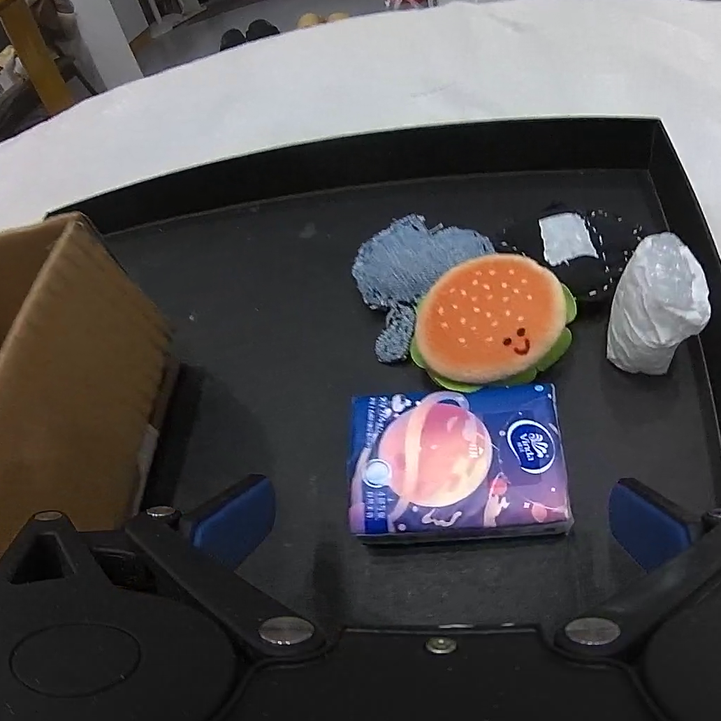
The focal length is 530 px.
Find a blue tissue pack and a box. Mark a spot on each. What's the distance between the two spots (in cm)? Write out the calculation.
Blue tissue pack: at (459, 464), depth ≈ 13.9 cm
Box: at (42, 383), depth ≈ 13.6 cm
Offset in the image plane ≈ 13.8 cm
Depth offset = 13.9 - 13.6 = 0.3 cm
Straight-line distance = √(offset in the image plane² + depth offset²) = √(13.8² + 0.3²) = 13.8 cm
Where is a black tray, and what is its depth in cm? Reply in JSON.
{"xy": [260, 285], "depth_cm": 24.5}
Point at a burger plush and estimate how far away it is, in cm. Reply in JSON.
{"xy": [489, 325], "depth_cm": 17.4}
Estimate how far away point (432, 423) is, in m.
0.144
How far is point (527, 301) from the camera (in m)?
0.178
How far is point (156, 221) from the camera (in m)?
0.295
